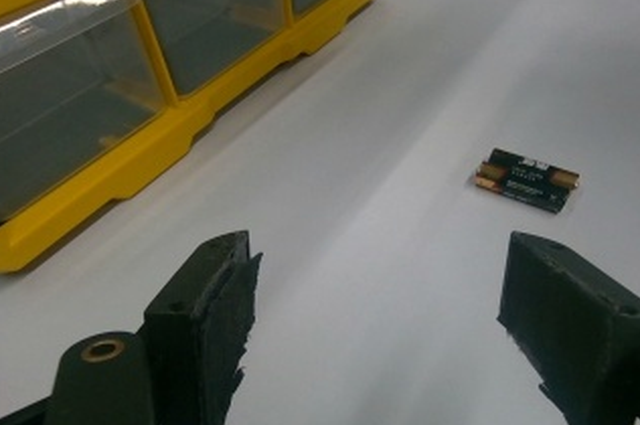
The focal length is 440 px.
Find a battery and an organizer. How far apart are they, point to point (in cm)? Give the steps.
Battery: pixel (523, 179), depth ≈ 24.8 cm
Organizer: pixel (73, 83), depth ≈ 21.4 cm
Gap in the image plane ≈ 23.8 cm
Depth gap = 24.8 - 21.4 = 3.4 cm
Distance = √(gap in the image plane² + depth gap²) = √(23.8² + 3.4²) = 24.0 cm
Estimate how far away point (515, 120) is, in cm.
30.2
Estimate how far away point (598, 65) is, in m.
0.343
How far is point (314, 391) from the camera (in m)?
0.188
